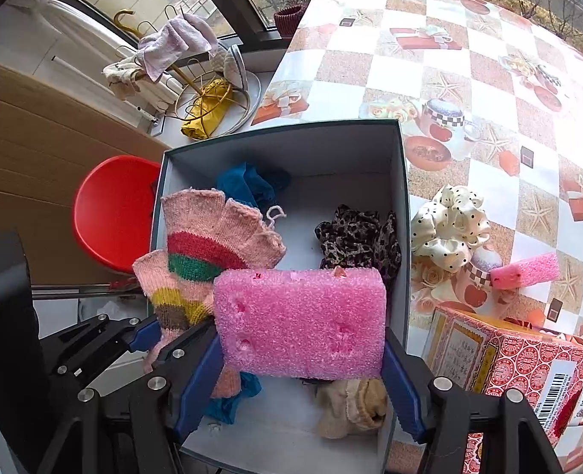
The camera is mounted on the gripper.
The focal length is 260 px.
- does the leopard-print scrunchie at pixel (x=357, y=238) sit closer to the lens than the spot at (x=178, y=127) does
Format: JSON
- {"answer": true}
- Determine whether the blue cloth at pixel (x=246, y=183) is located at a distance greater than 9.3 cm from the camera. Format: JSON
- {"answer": true}
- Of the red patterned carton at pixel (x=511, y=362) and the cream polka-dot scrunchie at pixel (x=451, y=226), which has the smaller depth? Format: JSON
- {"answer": "red patterned carton"}
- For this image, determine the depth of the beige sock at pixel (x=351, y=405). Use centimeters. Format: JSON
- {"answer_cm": 17.5}
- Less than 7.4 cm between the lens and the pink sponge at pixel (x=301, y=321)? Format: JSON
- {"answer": false}
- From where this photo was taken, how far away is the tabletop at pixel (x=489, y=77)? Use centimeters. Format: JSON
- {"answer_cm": 22.5}
